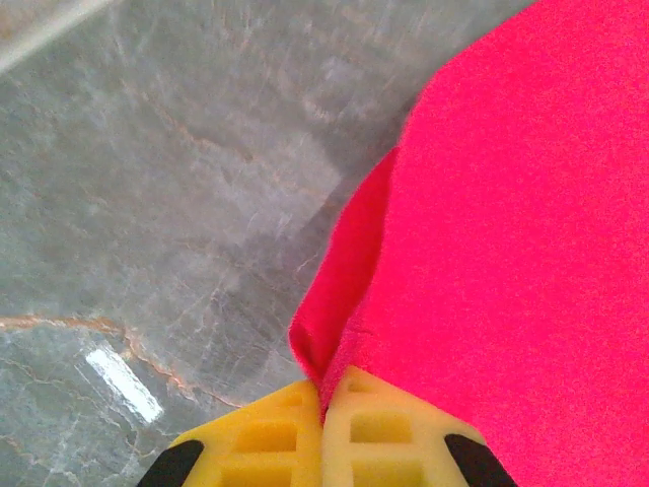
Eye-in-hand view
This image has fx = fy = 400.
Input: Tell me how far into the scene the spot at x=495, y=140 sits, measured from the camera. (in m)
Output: Roughly 0.241 m
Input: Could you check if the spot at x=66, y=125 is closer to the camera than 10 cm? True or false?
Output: False
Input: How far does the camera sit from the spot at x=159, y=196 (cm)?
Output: Roughly 22.0 cm
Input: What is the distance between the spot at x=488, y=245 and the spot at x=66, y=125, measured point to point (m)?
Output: Roughly 0.246 m
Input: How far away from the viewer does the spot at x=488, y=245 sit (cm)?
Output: Roughly 23.4 cm
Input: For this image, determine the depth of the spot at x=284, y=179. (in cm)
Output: Roughly 23.1 cm
